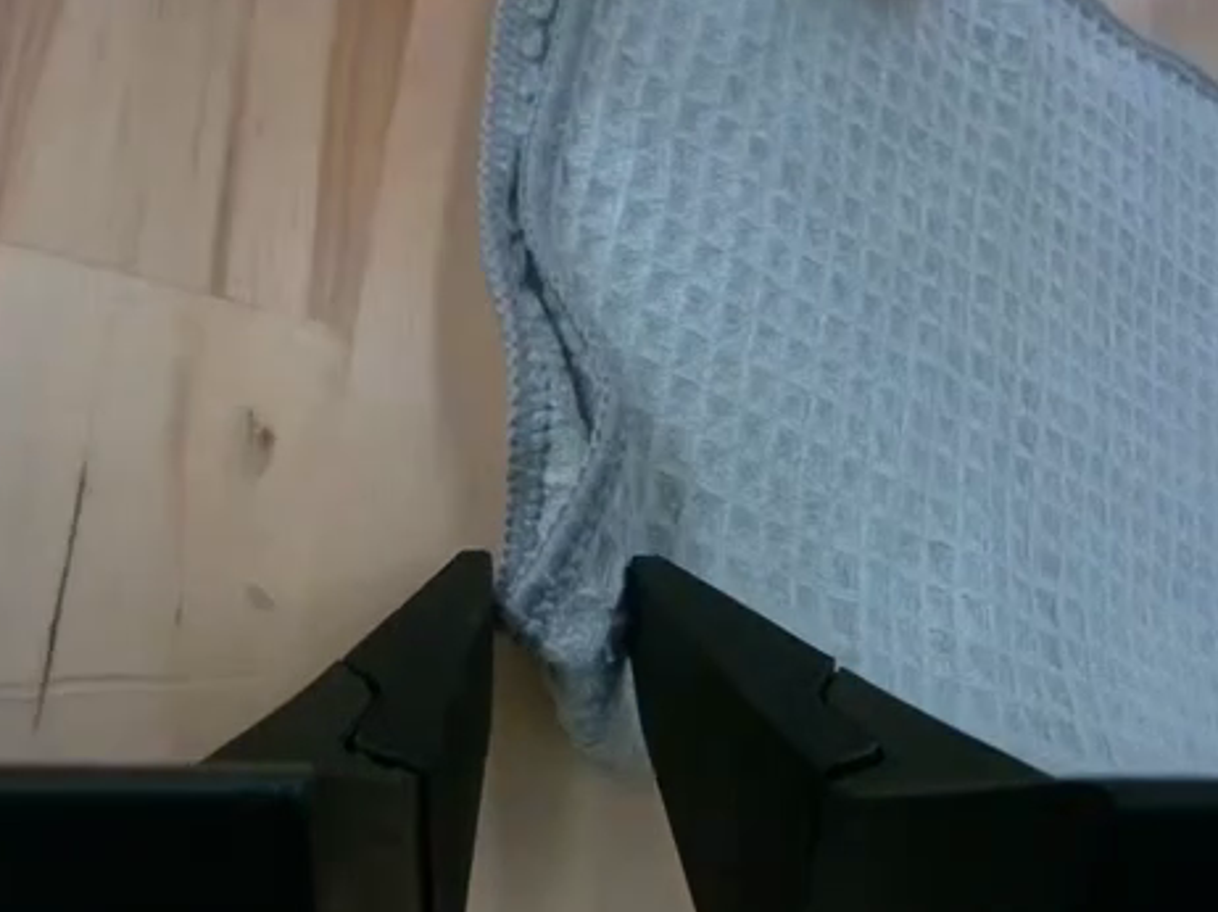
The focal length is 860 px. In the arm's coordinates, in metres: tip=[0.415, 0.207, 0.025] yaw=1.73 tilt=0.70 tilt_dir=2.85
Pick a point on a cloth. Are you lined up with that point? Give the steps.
Cloth: pixel (910, 241)
Going straight down, the gripper lands at: (571, 609)
Gap right in the picture ≈ 0.063 m
Gap up in the picture ≈ 0.063 m
Picture right, in the arm's axes = (cos(yaw), sin(yaw)) = (cos(1.73), sin(1.73)) = (-0.159, 0.987)
Picture up, in the arm's axes = (-sin(yaw), cos(yaw)) = (-0.987, -0.159)
Move = gap right * picture right + gap up * picture up = 0.063 * (-0.159, 0.987) + 0.063 * (-0.987, -0.159) = (-0.072, 0.052) m
Goal = tip + move = (0.415, 0.207) + (-0.072, 0.052) = (0.343, 0.259) m
Length of the move = sqrt((-0.072)^2 + 0.052^2) = 0.089 m
Lined up (within 0.02 m)? 0.089 >= 0.02, so no
